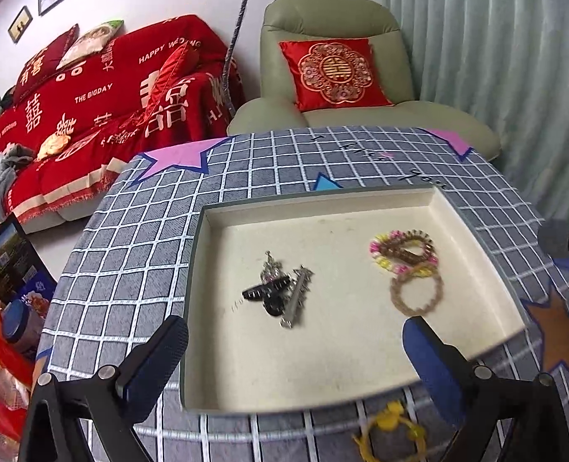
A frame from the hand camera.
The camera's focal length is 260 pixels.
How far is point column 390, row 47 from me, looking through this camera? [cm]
98.1

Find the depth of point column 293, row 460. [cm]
12.5

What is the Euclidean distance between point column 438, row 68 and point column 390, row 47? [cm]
26.3

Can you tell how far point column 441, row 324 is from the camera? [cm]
18.8

